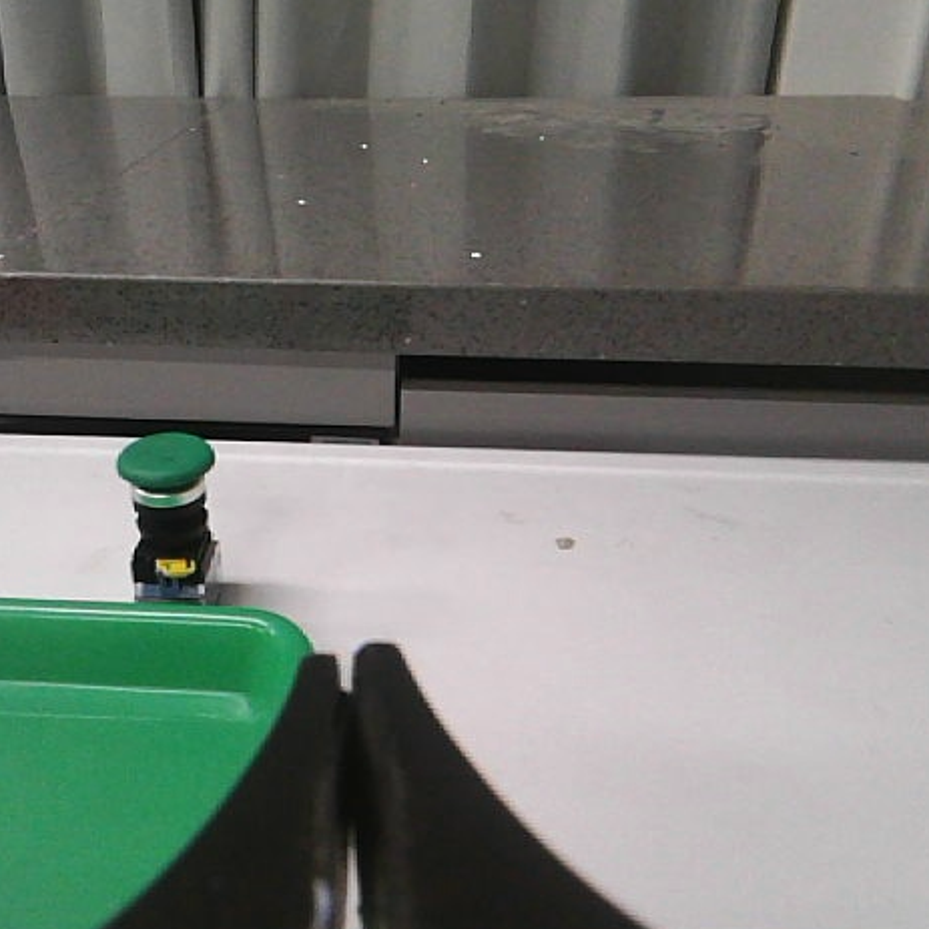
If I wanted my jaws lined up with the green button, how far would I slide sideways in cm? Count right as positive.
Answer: -7.4
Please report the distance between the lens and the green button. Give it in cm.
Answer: 38.2
